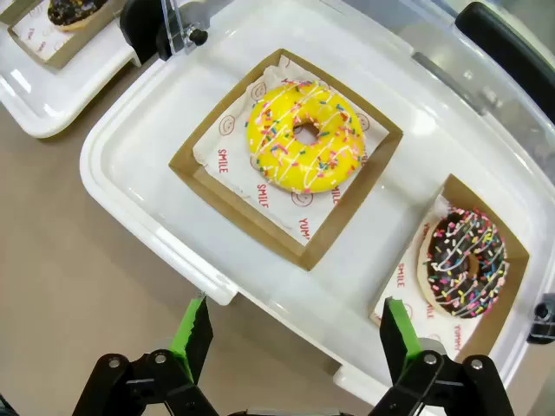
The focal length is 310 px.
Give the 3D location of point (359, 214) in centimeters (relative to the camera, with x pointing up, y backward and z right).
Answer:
(0.1, -25.7, 6.8)

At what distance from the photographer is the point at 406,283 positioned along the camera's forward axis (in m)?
0.251

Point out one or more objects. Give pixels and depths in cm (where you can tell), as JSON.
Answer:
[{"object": "yellow sprinkled donut", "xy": [305, 136]}, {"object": "chocolate sprinkled donut", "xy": [467, 261], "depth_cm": 22.8}]

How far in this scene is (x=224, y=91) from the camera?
10.24 inches

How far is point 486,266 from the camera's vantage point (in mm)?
228

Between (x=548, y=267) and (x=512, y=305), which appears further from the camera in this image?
(x=548, y=267)

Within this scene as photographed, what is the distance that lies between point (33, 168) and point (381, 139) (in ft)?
1.084

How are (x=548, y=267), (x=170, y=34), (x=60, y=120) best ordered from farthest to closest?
(x=548, y=267) > (x=60, y=120) > (x=170, y=34)

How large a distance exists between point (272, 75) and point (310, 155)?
8.2 cm

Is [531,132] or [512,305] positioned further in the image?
[531,132]

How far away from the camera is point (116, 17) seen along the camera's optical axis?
10.20 inches

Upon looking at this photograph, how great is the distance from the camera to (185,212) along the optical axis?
9.43 inches

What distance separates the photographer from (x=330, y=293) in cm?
24.2

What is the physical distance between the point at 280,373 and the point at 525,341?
10.04 inches

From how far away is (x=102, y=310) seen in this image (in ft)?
0.754

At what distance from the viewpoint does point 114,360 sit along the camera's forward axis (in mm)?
87

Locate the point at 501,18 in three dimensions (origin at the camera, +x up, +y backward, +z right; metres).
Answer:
(0.066, -0.071, 0.075)

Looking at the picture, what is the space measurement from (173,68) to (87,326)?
0.237m
